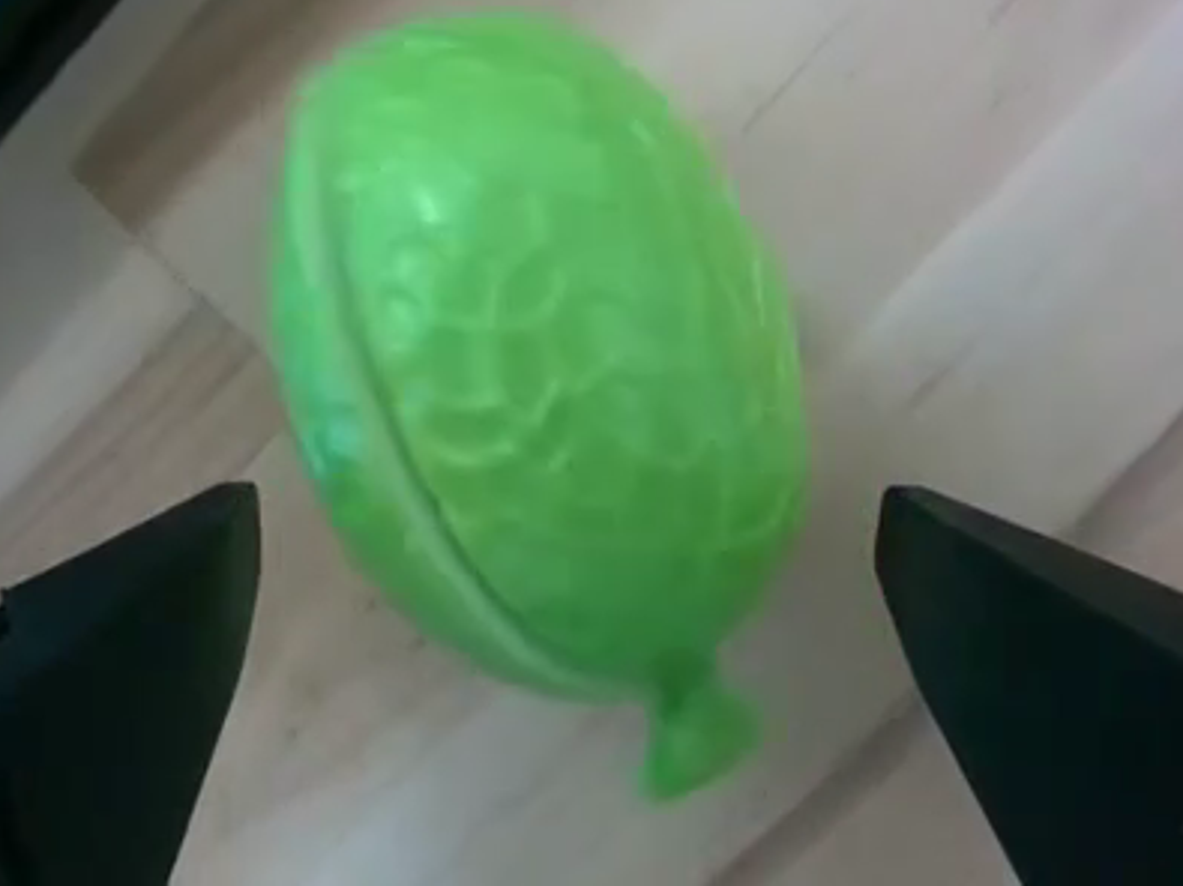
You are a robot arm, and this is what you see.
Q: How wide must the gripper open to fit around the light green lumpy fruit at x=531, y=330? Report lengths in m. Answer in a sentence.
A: A grasp on the light green lumpy fruit at x=531, y=330 requires a jaw opening of about 0.051 metres.
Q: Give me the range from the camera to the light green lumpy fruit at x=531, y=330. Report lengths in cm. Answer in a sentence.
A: In this image, the depth of the light green lumpy fruit at x=531, y=330 is roughly 8.6 centimetres.
